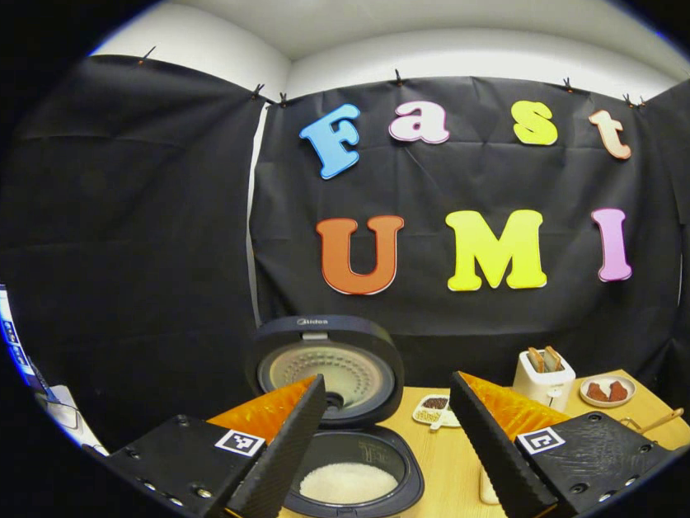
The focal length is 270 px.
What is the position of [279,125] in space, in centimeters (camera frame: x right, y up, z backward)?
(-32.5, 67.8, -103.7)

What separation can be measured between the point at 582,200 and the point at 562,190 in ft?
0.278

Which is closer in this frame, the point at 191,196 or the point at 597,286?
the point at 597,286

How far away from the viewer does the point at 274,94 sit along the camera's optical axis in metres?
1.053

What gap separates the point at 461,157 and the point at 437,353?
29.97 inches

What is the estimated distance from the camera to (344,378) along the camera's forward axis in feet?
1.095

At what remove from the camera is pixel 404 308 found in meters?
0.819

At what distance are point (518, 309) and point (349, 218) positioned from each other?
0.672m

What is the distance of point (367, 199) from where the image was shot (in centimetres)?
89.2

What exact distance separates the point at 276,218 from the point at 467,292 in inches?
29.68

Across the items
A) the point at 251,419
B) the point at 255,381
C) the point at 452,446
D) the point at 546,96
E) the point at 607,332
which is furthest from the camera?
the point at 546,96

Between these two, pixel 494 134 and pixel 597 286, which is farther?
pixel 494 134

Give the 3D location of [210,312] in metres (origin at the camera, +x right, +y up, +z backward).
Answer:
(-0.503, -0.213, -0.865)

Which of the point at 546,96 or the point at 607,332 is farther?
the point at 546,96

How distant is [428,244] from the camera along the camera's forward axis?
808 millimetres

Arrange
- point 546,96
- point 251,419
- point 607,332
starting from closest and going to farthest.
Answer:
point 251,419 → point 607,332 → point 546,96

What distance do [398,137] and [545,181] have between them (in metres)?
0.558

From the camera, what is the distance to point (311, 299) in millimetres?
928

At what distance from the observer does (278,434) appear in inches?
3.16

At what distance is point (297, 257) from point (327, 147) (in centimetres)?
49.9

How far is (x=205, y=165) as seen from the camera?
83.3 centimetres

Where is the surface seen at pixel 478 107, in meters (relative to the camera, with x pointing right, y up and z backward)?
(0.472, 0.668, -0.752)

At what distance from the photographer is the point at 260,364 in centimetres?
30.6
